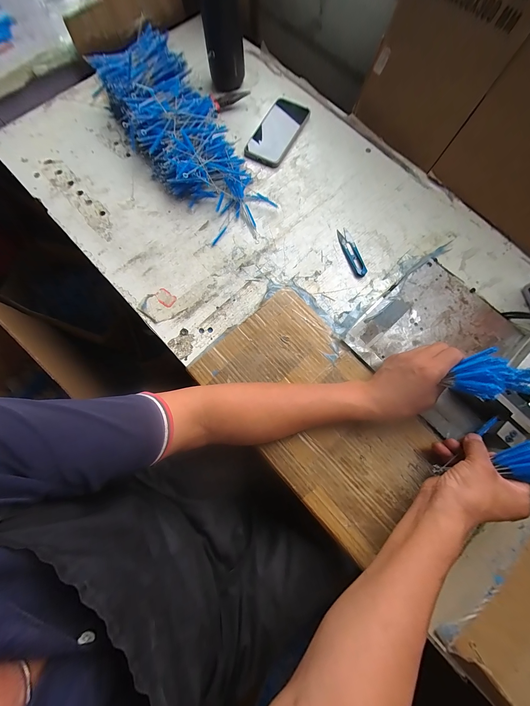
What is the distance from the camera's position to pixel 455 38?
406mm

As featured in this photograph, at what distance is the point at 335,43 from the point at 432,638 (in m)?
1.149

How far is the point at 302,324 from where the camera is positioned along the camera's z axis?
16.49 inches

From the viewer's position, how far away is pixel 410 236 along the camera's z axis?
0.469m

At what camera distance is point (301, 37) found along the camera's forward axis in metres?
0.575

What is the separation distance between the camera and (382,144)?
531 millimetres

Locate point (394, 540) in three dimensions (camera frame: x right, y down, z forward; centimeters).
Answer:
(15.2, 22.0, 29.3)

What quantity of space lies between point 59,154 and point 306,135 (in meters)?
0.504

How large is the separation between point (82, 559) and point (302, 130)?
2.428 ft

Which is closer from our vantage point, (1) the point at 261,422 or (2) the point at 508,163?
(1) the point at 261,422

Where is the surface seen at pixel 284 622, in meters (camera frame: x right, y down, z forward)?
(0.028, 0.383, 0.354)

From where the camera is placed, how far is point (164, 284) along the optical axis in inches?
17.22

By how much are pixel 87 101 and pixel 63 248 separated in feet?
2.069

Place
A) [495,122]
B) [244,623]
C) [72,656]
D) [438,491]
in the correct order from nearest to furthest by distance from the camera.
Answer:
1. [72,656]
2. [438,491]
3. [244,623]
4. [495,122]

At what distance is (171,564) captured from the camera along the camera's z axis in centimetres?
26.6

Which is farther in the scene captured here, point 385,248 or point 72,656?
point 385,248

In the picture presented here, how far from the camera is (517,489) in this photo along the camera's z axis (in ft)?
0.948

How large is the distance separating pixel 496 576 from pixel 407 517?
6.79 inches

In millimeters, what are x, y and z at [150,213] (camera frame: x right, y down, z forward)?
(-217, -264, 472)

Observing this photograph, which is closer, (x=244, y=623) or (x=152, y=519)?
(x=152, y=519)

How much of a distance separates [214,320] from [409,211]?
1.424 ft

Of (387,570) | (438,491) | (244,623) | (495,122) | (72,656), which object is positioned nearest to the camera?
(72,656)

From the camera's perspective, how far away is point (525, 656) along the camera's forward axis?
0.314m
